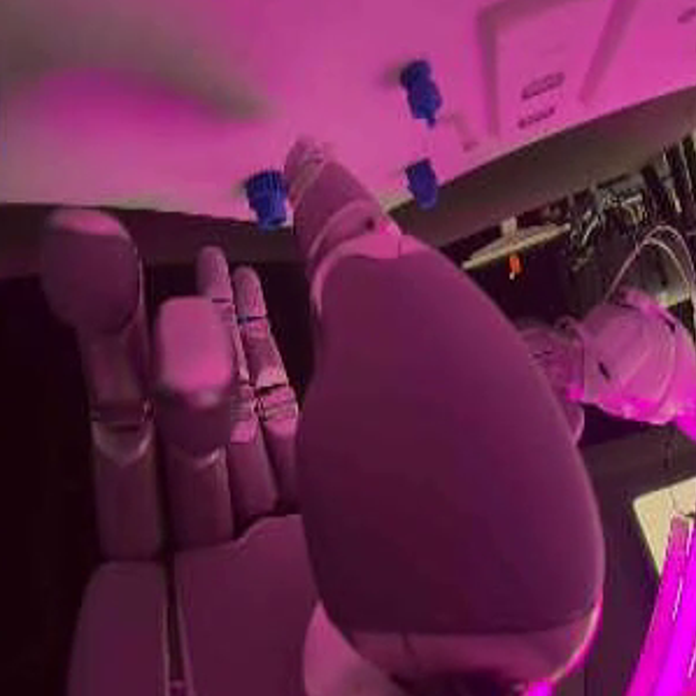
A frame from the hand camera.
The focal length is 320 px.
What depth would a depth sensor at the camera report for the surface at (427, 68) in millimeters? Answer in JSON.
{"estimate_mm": 104}
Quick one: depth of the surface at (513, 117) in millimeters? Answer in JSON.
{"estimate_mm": 165}
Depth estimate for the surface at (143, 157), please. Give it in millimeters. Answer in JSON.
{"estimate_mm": 98}
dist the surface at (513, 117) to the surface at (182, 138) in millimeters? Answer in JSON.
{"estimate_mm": 190}
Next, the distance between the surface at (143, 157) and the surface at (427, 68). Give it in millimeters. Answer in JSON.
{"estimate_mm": 117}
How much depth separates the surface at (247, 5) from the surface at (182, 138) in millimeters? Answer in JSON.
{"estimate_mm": 41}
